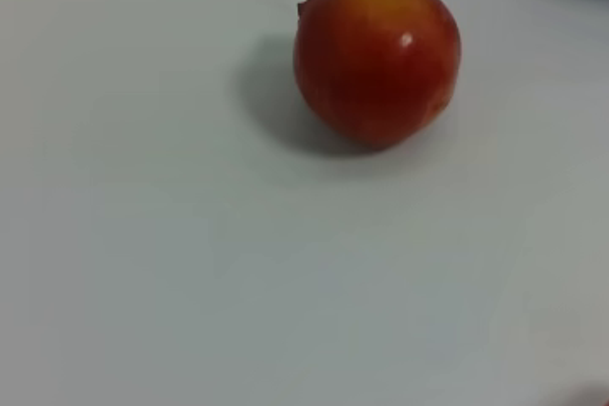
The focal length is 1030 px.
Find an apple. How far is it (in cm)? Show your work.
Pixel: (378, 58)
Opposite edges: (300, 94), (453, 17)
Span in the image = sqrt((453 - 300)**2 + (94 - 17)**2) = 171 px
Actual span ~ 7.4 cm
Depth = focal length * actual span / span in the image = 1030 * 7.4 / 171 = 44.6 cm
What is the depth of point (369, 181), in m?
0.450
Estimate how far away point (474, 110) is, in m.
0.478
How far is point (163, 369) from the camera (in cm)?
38.9
